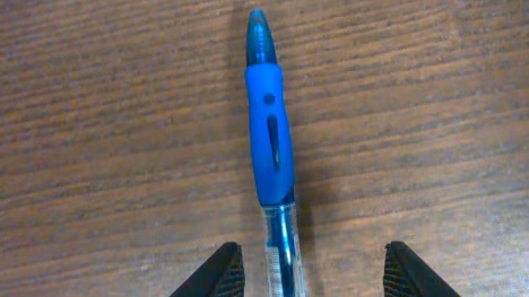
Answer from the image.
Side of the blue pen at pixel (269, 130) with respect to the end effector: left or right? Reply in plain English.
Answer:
The blue pen at pixel (269, 130) lies to the gripper's left.
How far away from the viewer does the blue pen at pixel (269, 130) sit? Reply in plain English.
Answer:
Looking through the camera, the blue pen at pixel (269, 130) is about 0.104 m away.
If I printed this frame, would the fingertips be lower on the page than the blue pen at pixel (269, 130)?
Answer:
Yes.
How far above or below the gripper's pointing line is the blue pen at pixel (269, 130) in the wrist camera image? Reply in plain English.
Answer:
On the wrist cam picture, the blue pen at pixel (269, 130) is away from where the fingers aim, vertically, by 0.027 m up.
